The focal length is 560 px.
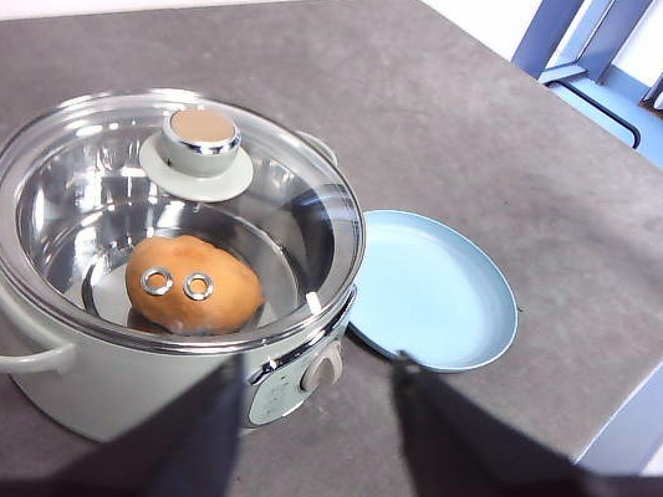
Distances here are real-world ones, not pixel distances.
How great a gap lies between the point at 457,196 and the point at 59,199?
0.47 m

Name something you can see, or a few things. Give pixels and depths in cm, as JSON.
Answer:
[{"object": "potato", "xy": [190, 286], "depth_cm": 30.8}]

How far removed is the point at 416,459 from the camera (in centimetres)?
11.3

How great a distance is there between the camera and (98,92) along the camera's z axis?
0.66 meters

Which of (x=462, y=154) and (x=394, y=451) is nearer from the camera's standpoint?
(x=394, y=451)

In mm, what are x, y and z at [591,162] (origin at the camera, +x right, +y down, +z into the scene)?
(396, -132, 876)

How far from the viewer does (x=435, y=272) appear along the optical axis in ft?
1.94

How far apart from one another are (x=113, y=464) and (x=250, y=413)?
270mm

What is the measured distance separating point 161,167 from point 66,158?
0.10 meters

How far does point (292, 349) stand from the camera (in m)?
0.33

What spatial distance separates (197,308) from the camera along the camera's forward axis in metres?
0.34

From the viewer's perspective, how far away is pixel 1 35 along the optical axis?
2.267 ft

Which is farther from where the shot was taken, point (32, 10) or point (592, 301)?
point (32, 10)

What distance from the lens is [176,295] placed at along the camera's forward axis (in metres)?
0.33

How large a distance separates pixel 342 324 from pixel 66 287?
0.21 metres

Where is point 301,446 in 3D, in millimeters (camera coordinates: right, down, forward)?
(-22, 149, 421)

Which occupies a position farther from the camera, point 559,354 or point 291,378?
point 559,354

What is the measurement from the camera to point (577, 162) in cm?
86.5
